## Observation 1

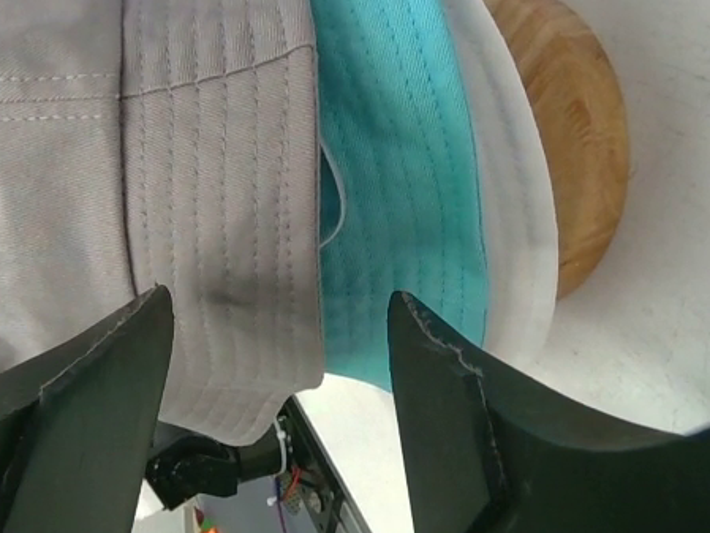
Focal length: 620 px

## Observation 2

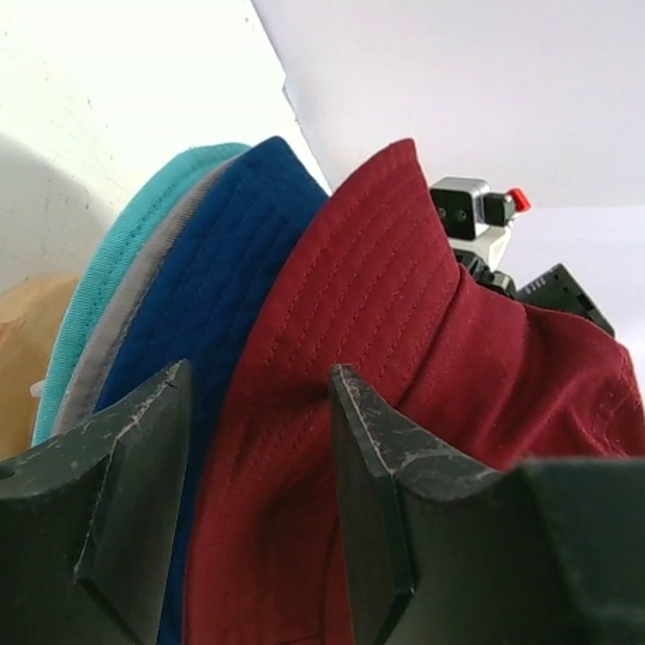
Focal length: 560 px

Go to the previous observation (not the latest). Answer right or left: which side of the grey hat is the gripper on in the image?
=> Right.
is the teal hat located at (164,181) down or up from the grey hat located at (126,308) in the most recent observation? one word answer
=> Up.
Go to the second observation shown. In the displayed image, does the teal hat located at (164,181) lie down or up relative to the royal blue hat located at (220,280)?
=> Up.
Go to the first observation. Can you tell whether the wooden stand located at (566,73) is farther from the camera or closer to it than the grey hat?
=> Farther.
